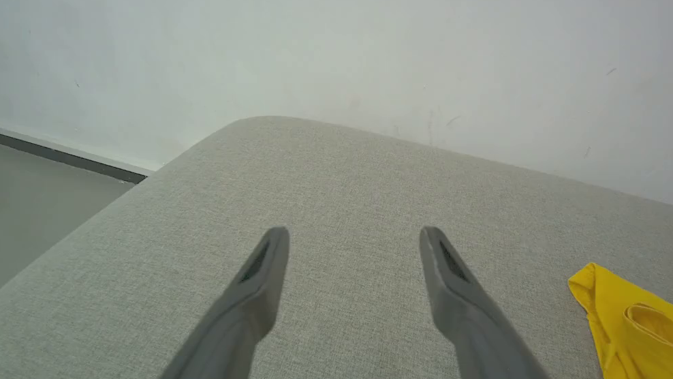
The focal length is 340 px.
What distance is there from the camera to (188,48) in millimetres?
700

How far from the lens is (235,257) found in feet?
0.904

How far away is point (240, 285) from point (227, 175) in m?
0.314

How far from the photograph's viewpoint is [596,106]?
47.7 cm

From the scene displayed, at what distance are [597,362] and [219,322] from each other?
0.249 metres

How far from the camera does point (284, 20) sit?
590 millimetres

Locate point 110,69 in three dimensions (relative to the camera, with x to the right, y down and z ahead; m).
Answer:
(-0.524, -0.278, 0.812)

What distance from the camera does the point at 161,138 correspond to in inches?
34.88

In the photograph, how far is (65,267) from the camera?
0.284m

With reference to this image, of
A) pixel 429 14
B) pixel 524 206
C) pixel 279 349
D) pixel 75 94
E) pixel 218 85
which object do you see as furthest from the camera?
pixel 75 94

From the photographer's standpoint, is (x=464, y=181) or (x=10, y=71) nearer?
(x=464, y=181)

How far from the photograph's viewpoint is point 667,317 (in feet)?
0.717

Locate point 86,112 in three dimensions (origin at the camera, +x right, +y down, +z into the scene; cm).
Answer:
(-66.1, -20.4, 93.1)

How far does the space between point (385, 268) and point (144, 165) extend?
0.921m

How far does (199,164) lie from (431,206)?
26.9 centimetres

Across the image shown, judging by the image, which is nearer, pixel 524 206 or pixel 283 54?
pixel 524 206

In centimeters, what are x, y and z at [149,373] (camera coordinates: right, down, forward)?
(-11.3, 11.2, 21.0)

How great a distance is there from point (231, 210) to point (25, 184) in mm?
1191

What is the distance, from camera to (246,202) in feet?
1.093

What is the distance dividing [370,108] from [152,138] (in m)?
0.602

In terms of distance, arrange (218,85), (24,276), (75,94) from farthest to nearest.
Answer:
(75,94)
(218,85)
(24,276)

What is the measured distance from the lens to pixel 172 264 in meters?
0.275

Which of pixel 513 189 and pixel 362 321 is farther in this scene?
pixel 513 189
